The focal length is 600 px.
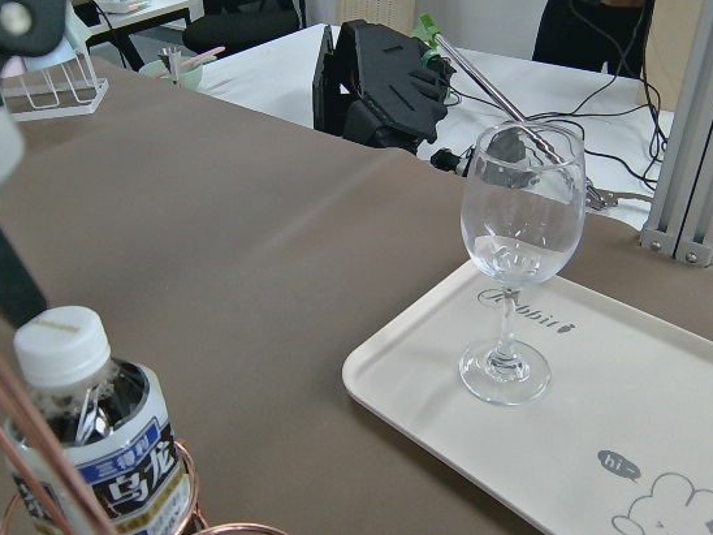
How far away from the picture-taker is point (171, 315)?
0.555 meters

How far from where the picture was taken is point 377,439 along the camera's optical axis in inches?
17.00

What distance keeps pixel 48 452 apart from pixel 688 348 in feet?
1.509

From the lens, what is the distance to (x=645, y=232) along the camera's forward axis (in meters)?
0.570

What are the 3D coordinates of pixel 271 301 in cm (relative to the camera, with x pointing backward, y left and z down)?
(-56.2, 7.9, 3.1)

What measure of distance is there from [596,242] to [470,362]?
21.2cm

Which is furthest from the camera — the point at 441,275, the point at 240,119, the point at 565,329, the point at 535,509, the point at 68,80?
the point at 68,80

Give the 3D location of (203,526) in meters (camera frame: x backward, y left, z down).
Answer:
(-0.363, 0.091, 0.154)

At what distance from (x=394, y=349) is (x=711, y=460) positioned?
0.236 meters

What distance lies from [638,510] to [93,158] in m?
0.774

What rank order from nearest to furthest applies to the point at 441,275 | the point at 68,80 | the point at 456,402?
the point at 456,402, the point at 441,275, the point at 68,80

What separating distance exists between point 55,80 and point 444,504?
971mm

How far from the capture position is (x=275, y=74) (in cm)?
136.6

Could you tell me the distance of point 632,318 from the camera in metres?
0.502

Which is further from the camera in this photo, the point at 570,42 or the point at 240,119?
the point at 570,42

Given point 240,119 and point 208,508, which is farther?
point 240,119

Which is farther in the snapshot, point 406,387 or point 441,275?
point 441,275

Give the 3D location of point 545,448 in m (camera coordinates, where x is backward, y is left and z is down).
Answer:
(-0.414, -0.130, 0.124)

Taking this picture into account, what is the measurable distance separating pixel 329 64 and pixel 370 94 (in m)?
0.153

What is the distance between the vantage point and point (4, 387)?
0.507 ft

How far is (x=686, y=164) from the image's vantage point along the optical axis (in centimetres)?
51.4

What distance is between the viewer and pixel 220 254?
628 millimetres

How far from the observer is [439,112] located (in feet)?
3.013
